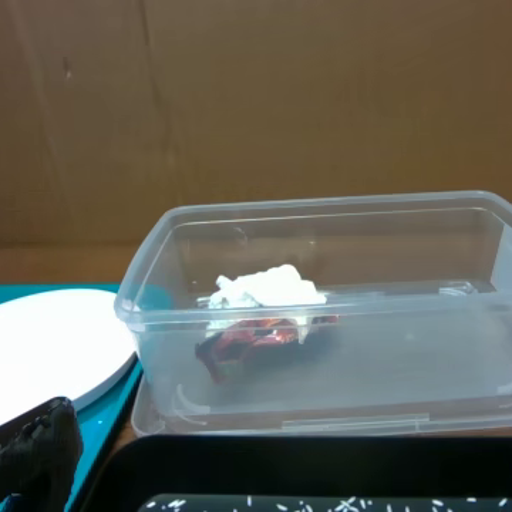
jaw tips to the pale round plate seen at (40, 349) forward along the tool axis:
264mm
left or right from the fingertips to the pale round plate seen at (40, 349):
Left
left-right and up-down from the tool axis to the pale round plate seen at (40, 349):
Left by 232mm, then down by 177mm
